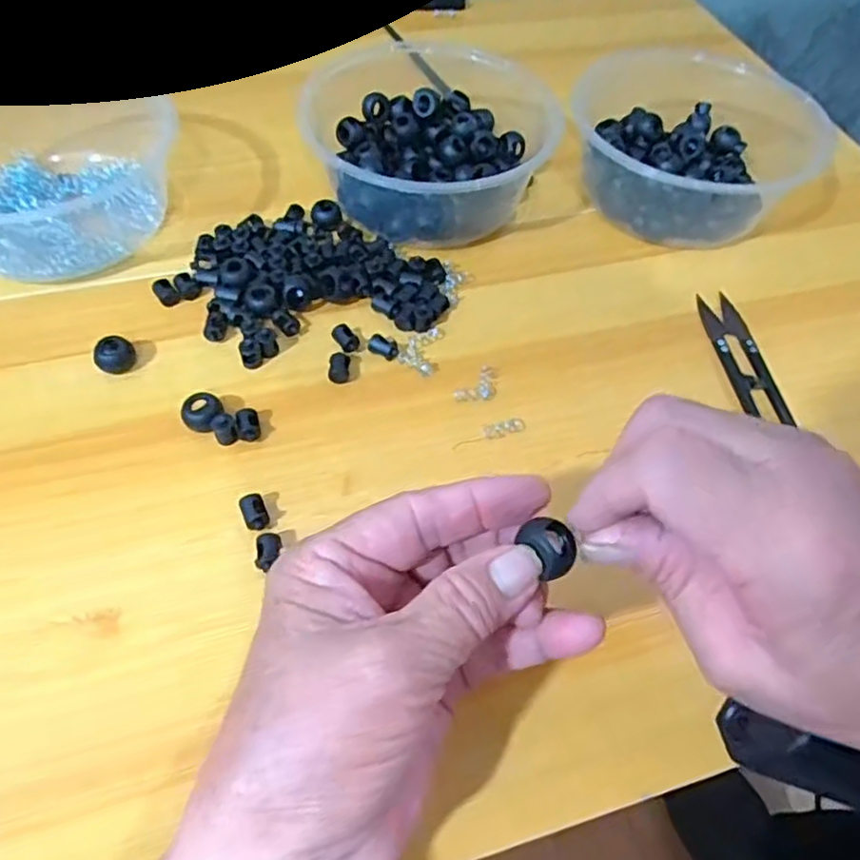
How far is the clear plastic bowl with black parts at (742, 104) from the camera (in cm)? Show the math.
Endpoints: (581, 144), (837, 144)
Actual size ≈ 15.7 cm
Size in pixels = 837 - 581 = 256 px
Focal length ≈ 660 px
Depth = focal length · actual size / size in pixels = 660 · 15.7 / 256 = 40.5 cm
